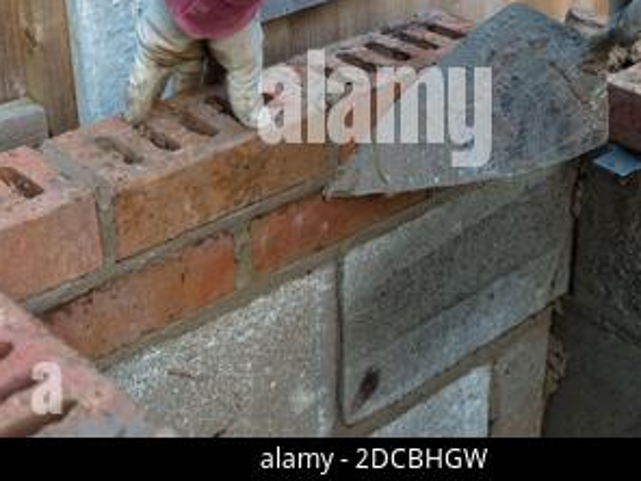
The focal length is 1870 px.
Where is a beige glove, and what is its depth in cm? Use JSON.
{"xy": [189, 68], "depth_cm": 159.2}
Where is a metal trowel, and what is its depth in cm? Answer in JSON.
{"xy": [516, 98], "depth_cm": 176.1}
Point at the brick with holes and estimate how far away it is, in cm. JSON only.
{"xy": [182, 167], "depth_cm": 160.4}
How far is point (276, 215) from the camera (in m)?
1.720
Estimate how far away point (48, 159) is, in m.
1.603
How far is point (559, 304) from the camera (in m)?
2.089
